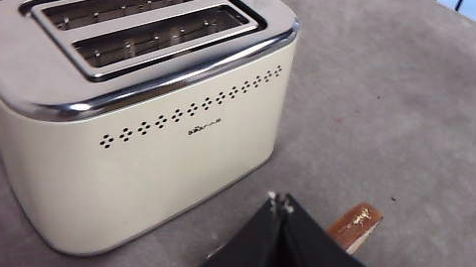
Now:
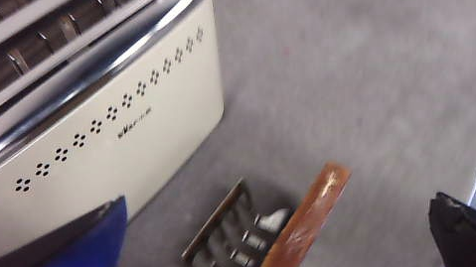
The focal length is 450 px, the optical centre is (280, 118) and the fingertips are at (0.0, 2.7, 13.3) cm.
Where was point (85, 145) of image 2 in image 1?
[164, 128]
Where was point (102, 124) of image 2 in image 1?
[182, 116]
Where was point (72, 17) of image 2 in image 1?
[181, 30]
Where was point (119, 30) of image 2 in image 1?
[219, 45]
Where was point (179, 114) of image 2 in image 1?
[239, 136]
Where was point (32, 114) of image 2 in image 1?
[135, 85]
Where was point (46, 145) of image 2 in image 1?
[136, 114]
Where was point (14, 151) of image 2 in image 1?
[111, 109]
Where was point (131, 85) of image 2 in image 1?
[214, 91]
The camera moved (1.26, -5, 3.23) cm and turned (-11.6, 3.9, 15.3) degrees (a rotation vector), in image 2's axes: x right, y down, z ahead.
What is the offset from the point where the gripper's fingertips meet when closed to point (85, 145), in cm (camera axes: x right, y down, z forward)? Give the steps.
Match in image 1: (164, 128)
Lens distortion: small
Corrected for the turn = (164, 128) rotated by (11.6, -3.9, -15.3) degrees = (124, 72)
Disparity in y = 72 − 145 = -73 px
Pixels from centre = 72 − 118 = -46 px
Depth = (focal length × move down − pixels from centre × move ahead) / disparity = (450 × (-5) − (-46) × 3.23) / (-73) = (-2250 − (-148.58)) / (-73) = -2101.42 / (-73) = 28.8 cm
Right of the camera = (x − centre x) × depth / focal length = (85 − 280) × 28.8 / 450 = -12.5 cm
Down from the camera = (y − centre y) × depth / focal length = (145 − 118) × 28.8 / 450 = 1.7 cm
Offset = (right, down, depth) − fingertips = (-12.5, 1.7, 28.8) − (0.0, 2.7, 13.3) = (-12.5, -1.0, 15.5) cm
Between the fingers? no
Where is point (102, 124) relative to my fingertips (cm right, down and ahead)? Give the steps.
Match in image 1: (182, 116)
Lens distortion: small
Corrected for the turn = (182, 116) rotated by (11.6, -3.9, -15.3) degrees = (139, 55)
Disparity in y = 55 − 124 = -69 px
Pixels from centre = 55 − 118 = -63 px
Depth = (focal length × move down − pixels from centre × move ahead) / disparity = (450 × (-5) − (-63) × 3.23) / (-69) = (-2250 − (-203.49)) / (-69) = -2046.51 / (-69) = 29.7 cm
Right of the camera = (x − centre x) × depth / focal length = (102 − 280) × 29.7 / 450 = -11.7 cm
Down from the camera = (y − centre y) × depth / focal length = (124 − 118) × 29.7 / 450 = 0.4 cm
Offset = (right, down, depth) − fingertips = (-11.7, 0.4, 29.7) − (0.0, 2.7, 13.3) = (-11.7, -2.3, 16.4) cm
Between the fingers? no
